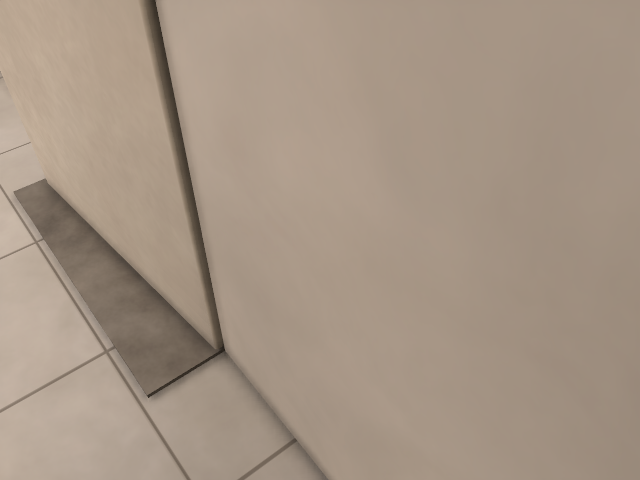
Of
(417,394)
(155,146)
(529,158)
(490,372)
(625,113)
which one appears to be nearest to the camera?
(625,113)

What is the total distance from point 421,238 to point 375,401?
354mm

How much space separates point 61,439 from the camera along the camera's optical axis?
1.294 meters

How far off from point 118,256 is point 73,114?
0.455 m

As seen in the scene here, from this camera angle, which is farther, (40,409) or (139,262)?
(139,262)

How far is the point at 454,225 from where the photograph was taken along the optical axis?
533mm

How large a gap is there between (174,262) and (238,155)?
0.538 m

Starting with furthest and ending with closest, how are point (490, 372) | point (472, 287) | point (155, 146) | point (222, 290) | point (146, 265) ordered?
point (146, 265) → point (222, 290) → point (155, 146) → point (490, 372) → point (472, 287)

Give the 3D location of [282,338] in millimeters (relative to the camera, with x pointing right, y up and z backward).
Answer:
(-65, -170, -1059)

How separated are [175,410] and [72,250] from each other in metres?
0.580

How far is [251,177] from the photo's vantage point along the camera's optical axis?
84.5 centimetres

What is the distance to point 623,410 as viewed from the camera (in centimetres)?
47.0

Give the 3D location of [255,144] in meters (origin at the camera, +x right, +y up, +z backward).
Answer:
(-0.082, 0.122, -0.785)

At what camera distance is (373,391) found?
844mm

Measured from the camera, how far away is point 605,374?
0.468m

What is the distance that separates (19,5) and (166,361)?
801mm

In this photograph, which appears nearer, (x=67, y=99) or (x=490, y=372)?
(x=490, y=372)

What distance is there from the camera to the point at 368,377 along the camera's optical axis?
836 mm

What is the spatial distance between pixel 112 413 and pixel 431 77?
1.133m

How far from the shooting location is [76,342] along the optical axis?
1.462m

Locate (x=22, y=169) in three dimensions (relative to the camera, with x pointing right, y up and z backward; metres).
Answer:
(-0.921, 0.218, -1.902)

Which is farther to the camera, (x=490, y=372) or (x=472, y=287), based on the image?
(x=490, y=372)

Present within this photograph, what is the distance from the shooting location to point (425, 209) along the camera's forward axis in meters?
0.556
